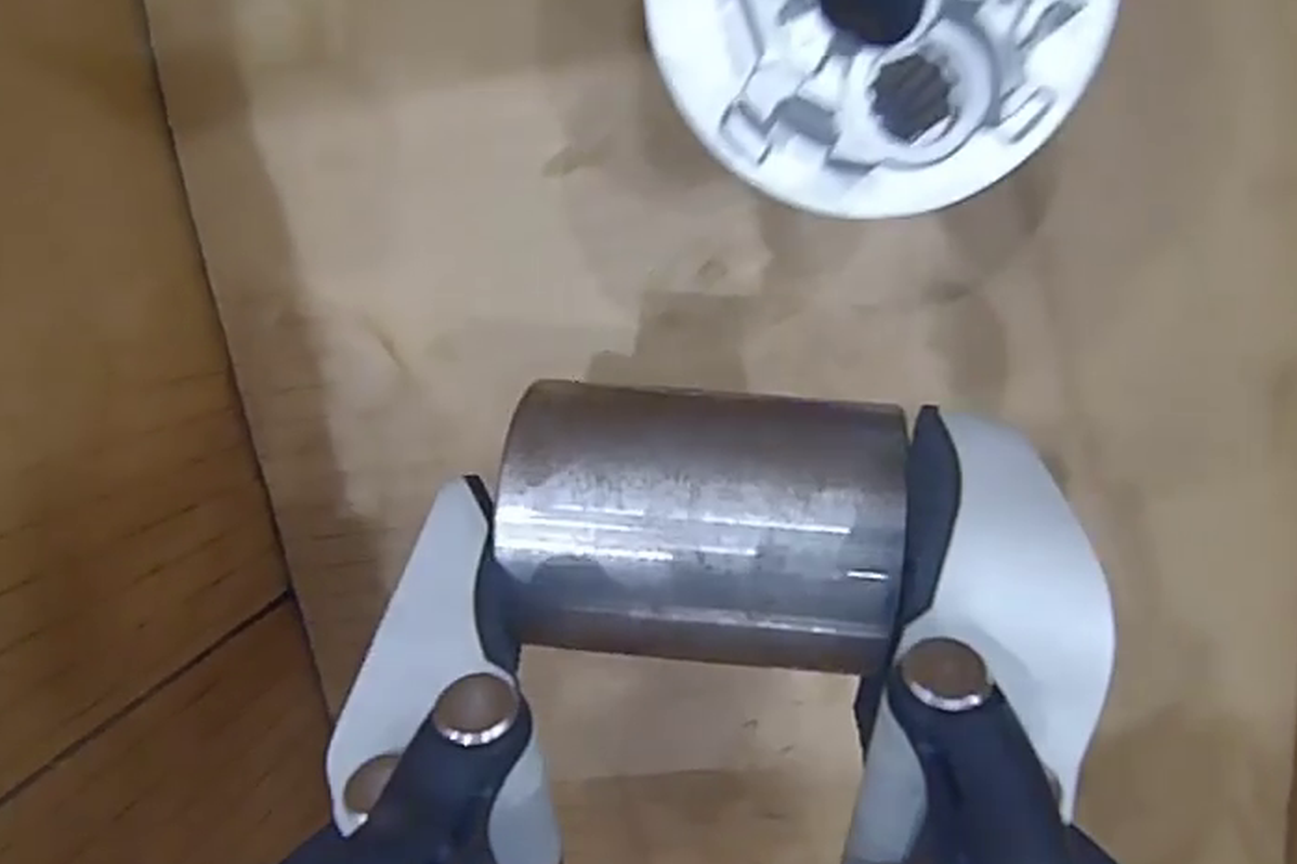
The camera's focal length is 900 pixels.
Q: So how long's the metal cylinder near (658, 521), in inches? Answer in a sentence.
A: A ruler laid along the metal cylinder near (658, 521) would read about 1.9 in.
Q: The metal cylinder near (658, 521) width, in inches? Tell me briefly.
A: The metal cylinder near (658, 521) is roughly 1.3 in across.
Q: Please tell me the depth of the metal cylinder near (658, 521) as seen from the camera. In inches, please. Answer in a sentence.
A: The image puts the metal cylinder near (658, 521) at a depth of 4.2 in.
